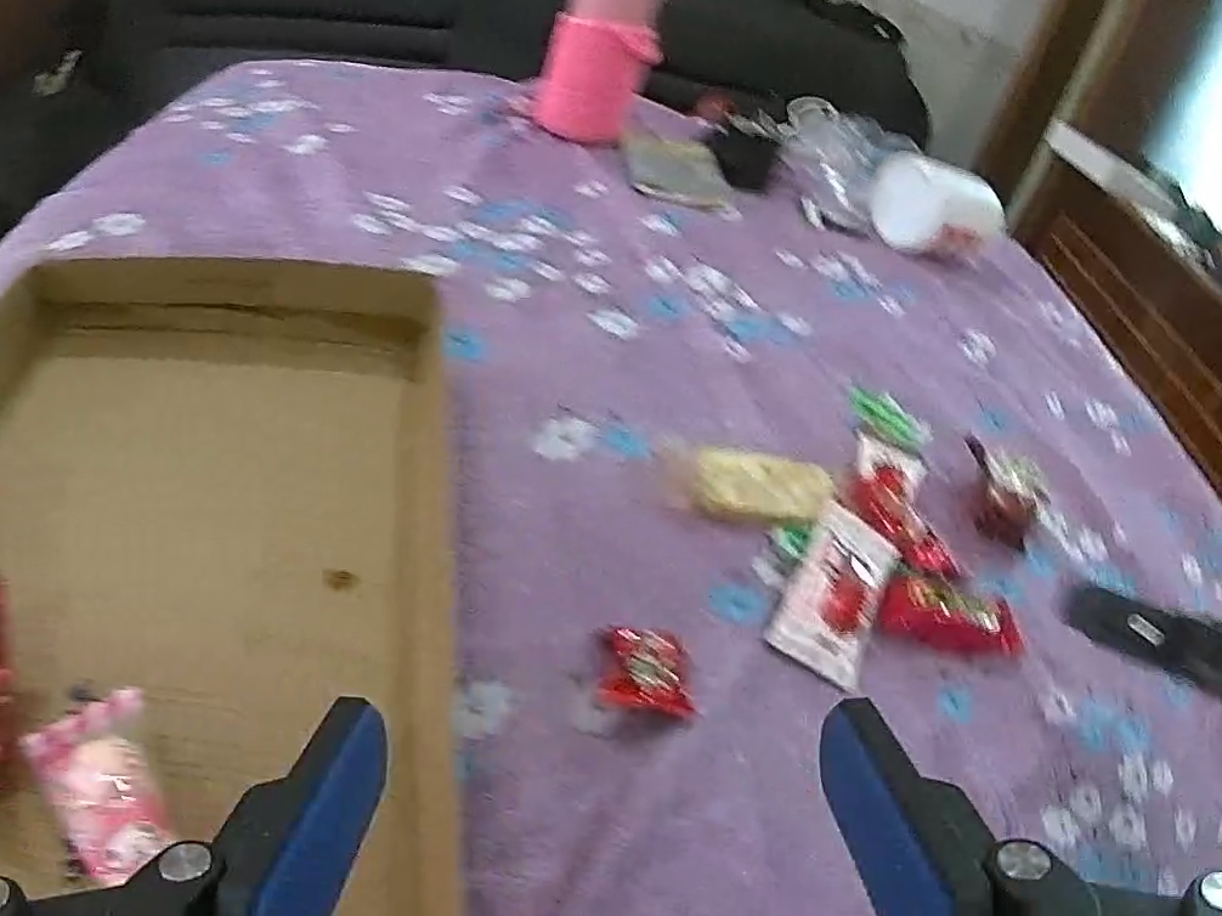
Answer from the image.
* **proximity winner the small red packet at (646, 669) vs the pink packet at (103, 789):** The pink packet
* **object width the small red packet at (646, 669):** 29mm
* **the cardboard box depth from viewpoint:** 228mm
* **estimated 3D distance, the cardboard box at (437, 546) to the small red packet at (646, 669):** 77mm
